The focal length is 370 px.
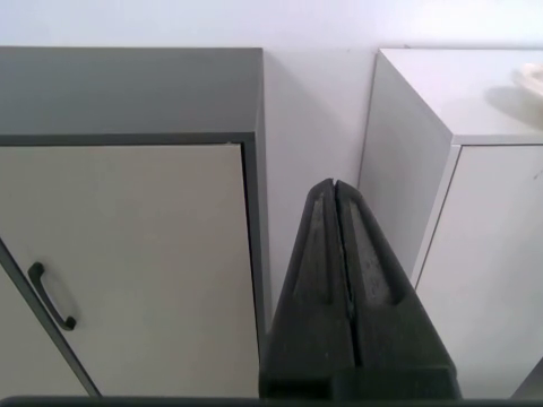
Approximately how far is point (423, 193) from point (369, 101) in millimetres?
285

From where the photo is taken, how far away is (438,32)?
1.910 feet

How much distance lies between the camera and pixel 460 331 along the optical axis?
0.56 m

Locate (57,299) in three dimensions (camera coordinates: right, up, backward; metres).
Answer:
(-0.278, -0.125, -0.504)

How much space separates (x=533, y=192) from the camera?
403 millimetres

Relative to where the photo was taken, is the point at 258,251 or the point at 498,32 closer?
the point at 258,251

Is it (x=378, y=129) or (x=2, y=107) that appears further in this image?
(x=378, y=129)

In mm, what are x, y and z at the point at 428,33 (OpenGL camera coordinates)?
(257, 279, -584)

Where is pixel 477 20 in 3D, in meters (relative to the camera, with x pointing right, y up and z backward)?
(0.334, 0.296, -0.569)

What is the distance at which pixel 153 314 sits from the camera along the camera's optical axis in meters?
0.53

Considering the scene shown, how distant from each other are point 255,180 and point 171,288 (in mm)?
202

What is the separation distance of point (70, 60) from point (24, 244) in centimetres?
27.0

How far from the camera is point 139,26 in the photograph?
593mm

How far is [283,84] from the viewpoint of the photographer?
641 millimetres

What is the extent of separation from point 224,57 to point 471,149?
0.38 m

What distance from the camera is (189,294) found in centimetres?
50.3

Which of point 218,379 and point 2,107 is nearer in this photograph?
point 2,107

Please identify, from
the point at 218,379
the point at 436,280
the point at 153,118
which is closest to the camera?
the point at 153,118

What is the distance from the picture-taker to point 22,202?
41.1 centimetres

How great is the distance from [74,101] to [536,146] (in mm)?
504

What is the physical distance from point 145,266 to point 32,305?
6.91 inches

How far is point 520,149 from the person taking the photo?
36.9 cm

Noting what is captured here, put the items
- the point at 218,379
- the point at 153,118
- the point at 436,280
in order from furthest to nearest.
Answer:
the point at 218,379 > the point at 436,280 > the point at 153,118
